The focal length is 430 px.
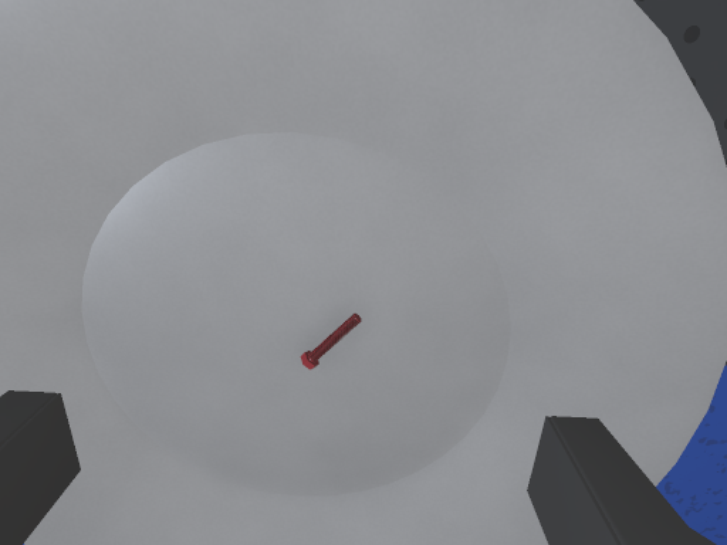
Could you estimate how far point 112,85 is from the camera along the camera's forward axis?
0.086 metres

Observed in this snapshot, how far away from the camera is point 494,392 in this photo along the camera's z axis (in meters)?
0.126

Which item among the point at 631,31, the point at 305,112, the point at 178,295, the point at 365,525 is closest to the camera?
the point at 631,31

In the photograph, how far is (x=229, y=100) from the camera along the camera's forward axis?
0.297ft

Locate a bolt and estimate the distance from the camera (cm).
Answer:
(330,342), 11.5 cm

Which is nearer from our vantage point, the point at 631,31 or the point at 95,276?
the point at 631,31

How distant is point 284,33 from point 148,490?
13.9 cm

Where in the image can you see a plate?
(325, 202)

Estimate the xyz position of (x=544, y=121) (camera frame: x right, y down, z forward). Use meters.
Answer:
(0.036, -0.030, 0.085)

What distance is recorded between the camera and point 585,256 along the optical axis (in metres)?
0.100

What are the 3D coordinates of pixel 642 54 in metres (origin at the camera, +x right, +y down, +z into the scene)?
(0.048, -0.037, 0.074)

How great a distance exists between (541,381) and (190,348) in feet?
0.322

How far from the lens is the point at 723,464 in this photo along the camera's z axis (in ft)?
0.472

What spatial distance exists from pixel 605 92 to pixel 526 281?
1.81 inches

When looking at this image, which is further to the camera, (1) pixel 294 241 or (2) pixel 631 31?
(1) pixel 294 241

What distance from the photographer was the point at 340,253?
0.108 meters

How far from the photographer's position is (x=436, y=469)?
5.43 inches

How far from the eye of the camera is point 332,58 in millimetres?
84

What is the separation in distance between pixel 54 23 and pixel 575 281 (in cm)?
12.0
